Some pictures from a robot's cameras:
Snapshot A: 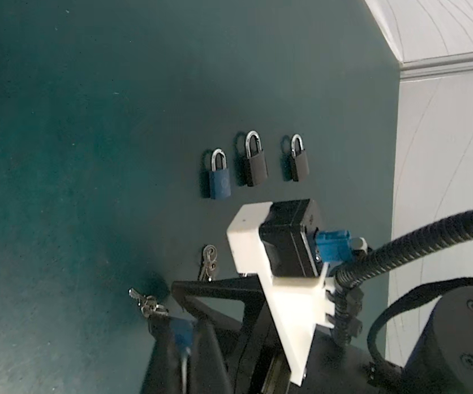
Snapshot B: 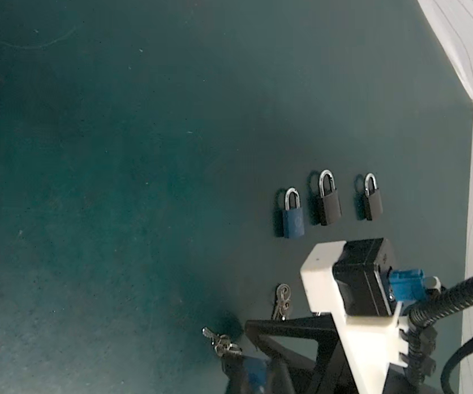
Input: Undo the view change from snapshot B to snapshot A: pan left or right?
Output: left
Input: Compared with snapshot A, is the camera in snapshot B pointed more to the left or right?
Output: left
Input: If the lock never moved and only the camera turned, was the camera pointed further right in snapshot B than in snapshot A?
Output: no
